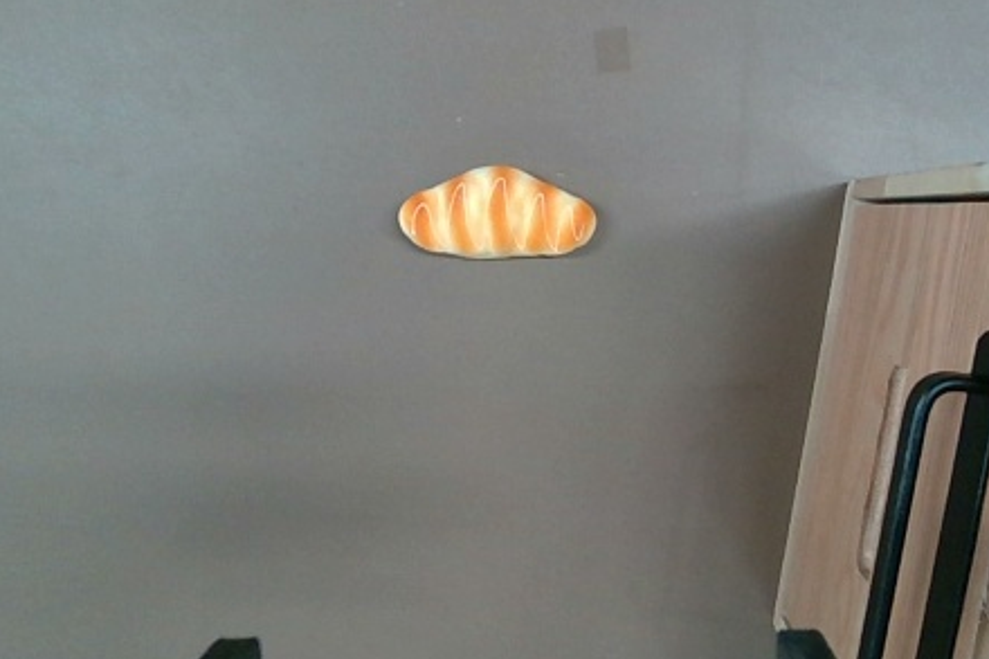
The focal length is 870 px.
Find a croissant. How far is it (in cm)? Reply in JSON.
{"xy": [497, 214], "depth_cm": 59.2}
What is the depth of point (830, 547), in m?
0.559
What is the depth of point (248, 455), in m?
0.650
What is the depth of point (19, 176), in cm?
62.6
